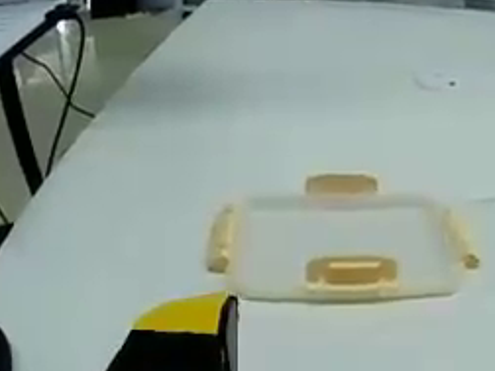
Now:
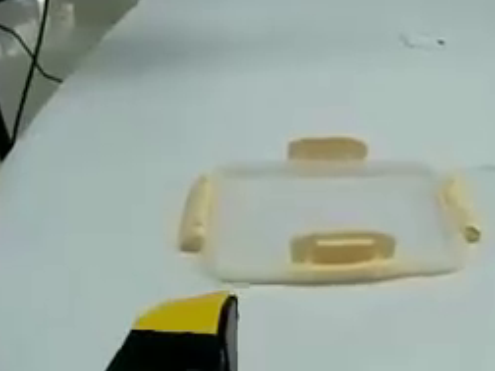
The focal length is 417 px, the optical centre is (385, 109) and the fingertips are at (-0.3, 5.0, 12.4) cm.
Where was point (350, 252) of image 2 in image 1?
[359, 274]
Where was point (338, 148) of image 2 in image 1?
[351, 183]
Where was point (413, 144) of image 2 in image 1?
[421, 179]
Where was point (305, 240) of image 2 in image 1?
[319, 263]
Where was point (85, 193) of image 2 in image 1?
[118, 219]
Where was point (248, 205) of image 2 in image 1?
[269, 232]
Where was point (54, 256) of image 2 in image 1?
[87, 273]
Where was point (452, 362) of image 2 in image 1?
out of view
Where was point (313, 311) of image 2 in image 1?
[323, 327]
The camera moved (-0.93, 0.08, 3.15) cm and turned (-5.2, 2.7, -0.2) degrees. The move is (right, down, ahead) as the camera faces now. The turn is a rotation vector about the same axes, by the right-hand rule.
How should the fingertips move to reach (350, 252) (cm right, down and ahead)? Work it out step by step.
Same point in image 1: (359, 274)
Lens distortion: too large to triangulate
Estimated depth ≈ 23.0 cm
Right of the camera ≈ -2.0 cm
Down from the camera ≈ 8.2 cm
Offset = (right, down, depth) - fingertips = (-2.0, 8.2, 23.0) - (-0.3, 5.0, 12.4) = (-1.7, 3.2, 10.6) cm
Is that point where the fingertips would close? no
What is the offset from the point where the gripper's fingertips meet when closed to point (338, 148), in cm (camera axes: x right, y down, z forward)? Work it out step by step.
Same point in image 1: (351, 183)
Lens distortion: small
Corrected for the turn = (351, 183) rotated by (5.2, -2.7, 0.2) degrees = (331, 145)
Disparity in x = 331 - 338 = -7 px, too small to triangulate
Estimated depth ≈ 31.1 cm
Right of the camera = (x - centre x) × depth / focal length = (338 - 385) × 31.1 / 417 = -3.5 cm
Down from the camera = (y - centre y) × depth / focal length = (148 - 109) × 31.1 / 417 = 2.9 cm
Offset = (right, down, depth) - fingertips = (-3.5, 2.9, 31.1) - (-0.3, 5.0, 12.4) = (-3.2, -2.1, 18.7) cm
Is that point where the fingertips would close? no
